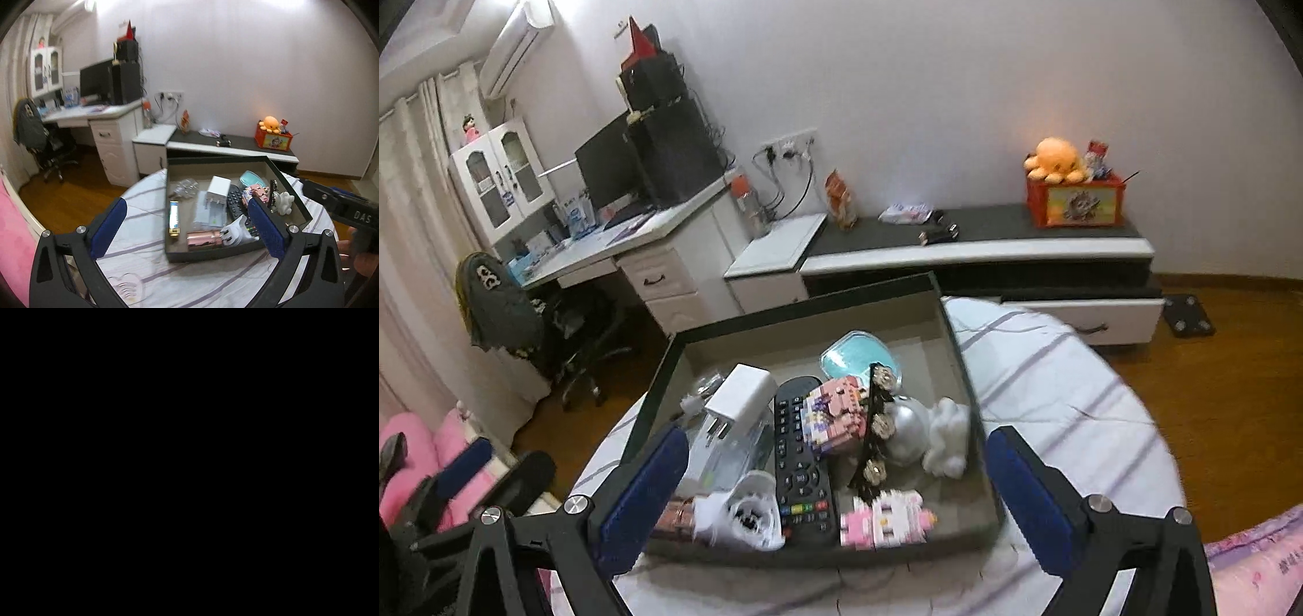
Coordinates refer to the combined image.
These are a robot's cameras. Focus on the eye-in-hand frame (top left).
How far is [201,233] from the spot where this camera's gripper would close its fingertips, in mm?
114

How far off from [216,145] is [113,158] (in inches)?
34.32

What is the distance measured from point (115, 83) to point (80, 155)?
4.468 feet

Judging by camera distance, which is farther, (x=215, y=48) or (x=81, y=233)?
(x=215, y=48)

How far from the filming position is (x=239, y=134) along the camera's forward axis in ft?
4.56

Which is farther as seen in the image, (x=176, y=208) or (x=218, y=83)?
(x=218, y=83)

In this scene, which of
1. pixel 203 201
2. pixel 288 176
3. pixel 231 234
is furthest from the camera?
pixel 288 176

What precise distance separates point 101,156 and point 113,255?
116.0 centimetres

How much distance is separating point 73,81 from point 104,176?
1.41m

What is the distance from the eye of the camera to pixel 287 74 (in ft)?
3.19

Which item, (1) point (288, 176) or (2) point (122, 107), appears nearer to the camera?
(1) point (288, 176)

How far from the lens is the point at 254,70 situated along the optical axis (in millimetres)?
1038

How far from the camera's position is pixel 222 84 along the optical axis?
117.4 centimetres

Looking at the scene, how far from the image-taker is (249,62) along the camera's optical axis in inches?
39.88

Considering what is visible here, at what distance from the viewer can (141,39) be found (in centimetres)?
103.4

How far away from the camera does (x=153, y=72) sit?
1.21m

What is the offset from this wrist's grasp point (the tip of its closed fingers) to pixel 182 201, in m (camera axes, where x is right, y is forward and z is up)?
(-0.008, 0.181, -0.065)

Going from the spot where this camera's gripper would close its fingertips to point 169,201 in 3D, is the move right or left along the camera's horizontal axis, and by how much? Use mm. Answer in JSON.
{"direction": "left", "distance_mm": 34}

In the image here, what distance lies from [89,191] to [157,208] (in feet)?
4.31

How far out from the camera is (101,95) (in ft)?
4.27

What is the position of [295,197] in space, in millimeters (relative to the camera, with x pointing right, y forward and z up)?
(239, 244, -92)

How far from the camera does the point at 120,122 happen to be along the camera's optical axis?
98.2cm

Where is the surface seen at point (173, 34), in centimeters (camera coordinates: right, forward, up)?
(-11.0, 98.0, 111.0)

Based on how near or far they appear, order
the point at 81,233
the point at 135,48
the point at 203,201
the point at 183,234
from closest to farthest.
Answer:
the point at 81,233 → the point at 183,234 → the point at 203,201 → the point at 135,48

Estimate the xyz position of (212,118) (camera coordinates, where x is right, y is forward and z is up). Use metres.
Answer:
(0.252, 1.365, 0.363)

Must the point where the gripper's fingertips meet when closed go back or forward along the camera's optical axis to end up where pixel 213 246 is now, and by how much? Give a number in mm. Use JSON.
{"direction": "forward", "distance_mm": 59}

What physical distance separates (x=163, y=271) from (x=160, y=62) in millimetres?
1454
